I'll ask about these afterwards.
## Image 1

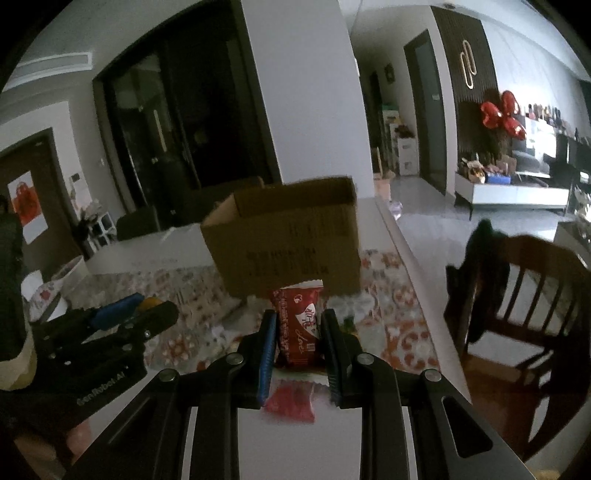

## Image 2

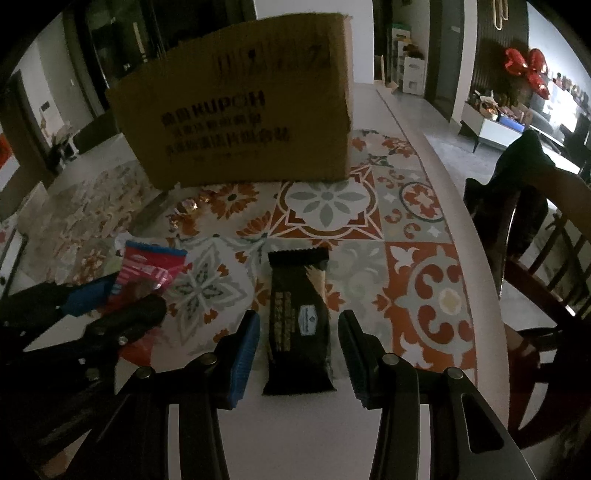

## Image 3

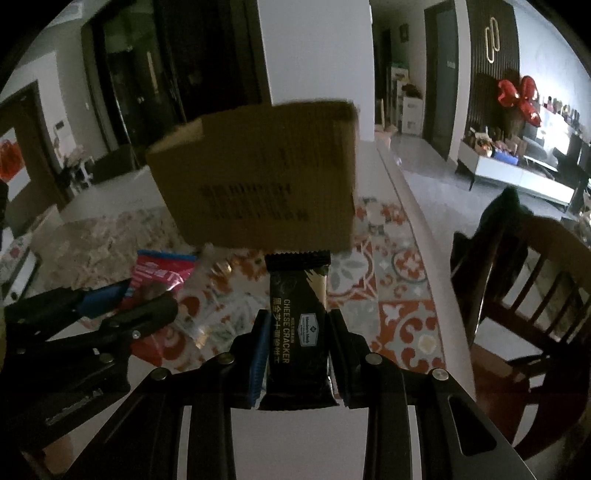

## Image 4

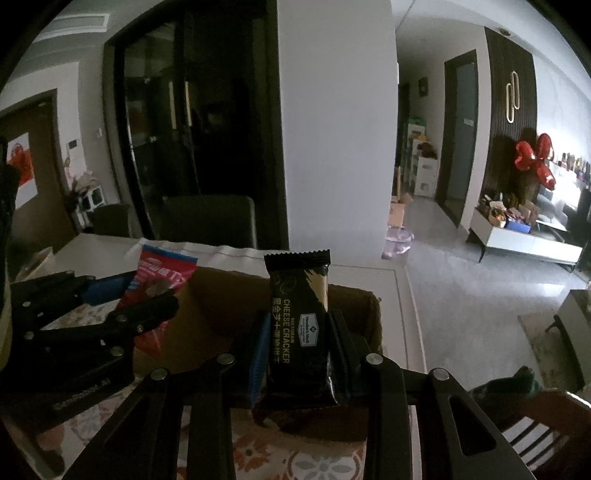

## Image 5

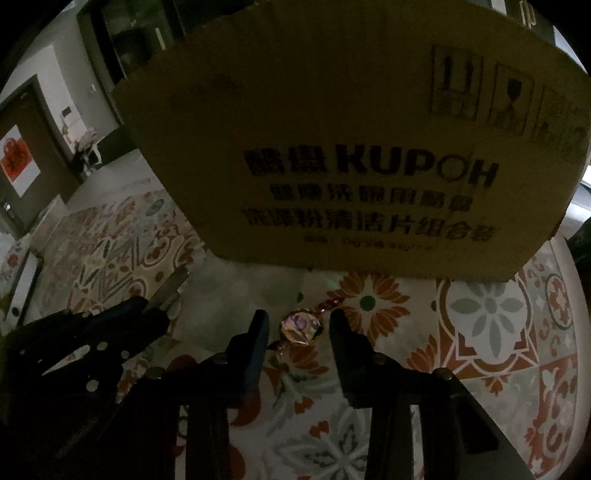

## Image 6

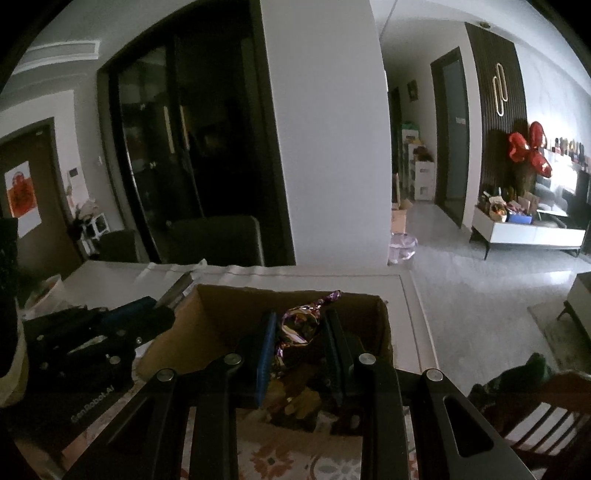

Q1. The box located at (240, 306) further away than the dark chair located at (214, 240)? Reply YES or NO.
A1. NO

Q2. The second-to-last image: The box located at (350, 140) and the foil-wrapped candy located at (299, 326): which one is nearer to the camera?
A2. The box

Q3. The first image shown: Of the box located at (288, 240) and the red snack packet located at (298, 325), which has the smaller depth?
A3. The red snack packet

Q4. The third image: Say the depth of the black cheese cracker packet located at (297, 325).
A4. 10.8 centimeters

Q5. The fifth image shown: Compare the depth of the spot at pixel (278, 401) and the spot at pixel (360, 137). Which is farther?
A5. The spot at pixel (278, 401)

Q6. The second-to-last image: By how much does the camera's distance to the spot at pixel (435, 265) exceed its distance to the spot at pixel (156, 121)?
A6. 4.3 centimeters

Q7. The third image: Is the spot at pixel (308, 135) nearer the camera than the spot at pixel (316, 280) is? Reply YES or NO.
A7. NO

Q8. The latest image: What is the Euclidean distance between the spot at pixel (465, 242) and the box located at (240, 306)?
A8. 238.7 centimeters

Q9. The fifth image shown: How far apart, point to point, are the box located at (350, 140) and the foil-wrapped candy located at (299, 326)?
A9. 9.4 centimeters

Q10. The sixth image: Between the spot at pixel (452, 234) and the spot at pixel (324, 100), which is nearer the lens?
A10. The spot at pixel (324, 100)

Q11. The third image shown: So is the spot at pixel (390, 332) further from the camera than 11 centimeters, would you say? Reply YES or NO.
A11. YES

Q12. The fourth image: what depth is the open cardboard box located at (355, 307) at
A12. 22.7 centimeters

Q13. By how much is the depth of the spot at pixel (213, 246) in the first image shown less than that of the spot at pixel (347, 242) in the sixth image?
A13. 103.0 centimeters

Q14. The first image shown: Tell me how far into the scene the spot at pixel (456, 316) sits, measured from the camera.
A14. 32.4 centimeters

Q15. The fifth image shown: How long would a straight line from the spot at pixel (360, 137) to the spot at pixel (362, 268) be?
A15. 8.8 centimeters

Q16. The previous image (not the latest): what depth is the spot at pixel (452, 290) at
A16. 12.7 centimeters

